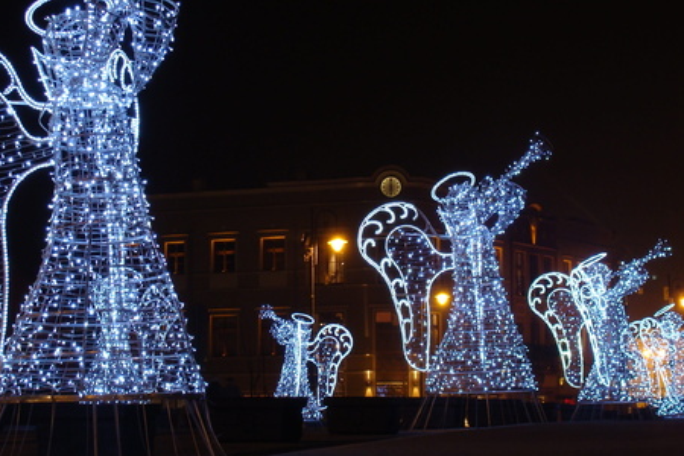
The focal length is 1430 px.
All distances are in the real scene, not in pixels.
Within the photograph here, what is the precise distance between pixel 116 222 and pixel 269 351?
52382 mm

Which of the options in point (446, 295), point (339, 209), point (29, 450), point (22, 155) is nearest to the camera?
point (22, 155)

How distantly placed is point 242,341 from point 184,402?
53.4 metres

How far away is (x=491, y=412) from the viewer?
2596 cm

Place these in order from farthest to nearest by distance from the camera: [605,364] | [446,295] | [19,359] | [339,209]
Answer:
1. [339,209]
2. [446,295]
3. [605,364]
4. [19,359]

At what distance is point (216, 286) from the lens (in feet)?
225

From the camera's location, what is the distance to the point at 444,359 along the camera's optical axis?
2458 centimetres

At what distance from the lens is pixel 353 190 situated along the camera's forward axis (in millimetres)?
66226

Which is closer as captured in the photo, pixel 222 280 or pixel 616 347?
pixel 616 347

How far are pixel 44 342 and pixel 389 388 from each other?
51.5 m

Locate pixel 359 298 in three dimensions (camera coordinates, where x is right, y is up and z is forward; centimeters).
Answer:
(81, -328, 6646)

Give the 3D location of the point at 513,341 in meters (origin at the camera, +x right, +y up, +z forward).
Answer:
(2.95, -1.95, 24.66)

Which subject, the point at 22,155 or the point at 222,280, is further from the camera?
the point at 222,280

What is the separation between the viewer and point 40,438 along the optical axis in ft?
53.8

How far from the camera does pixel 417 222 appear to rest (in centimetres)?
6529

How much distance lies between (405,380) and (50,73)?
51.0m

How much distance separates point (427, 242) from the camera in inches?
1121

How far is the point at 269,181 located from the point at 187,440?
156 ft

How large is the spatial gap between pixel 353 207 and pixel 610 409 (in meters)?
34.1

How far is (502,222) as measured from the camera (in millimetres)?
24770

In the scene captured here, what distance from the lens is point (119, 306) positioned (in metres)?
13.8

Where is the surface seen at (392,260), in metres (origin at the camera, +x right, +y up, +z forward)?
(1.03, -0.66, 28.96)

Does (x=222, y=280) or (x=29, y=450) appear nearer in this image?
(x=29, y=450)
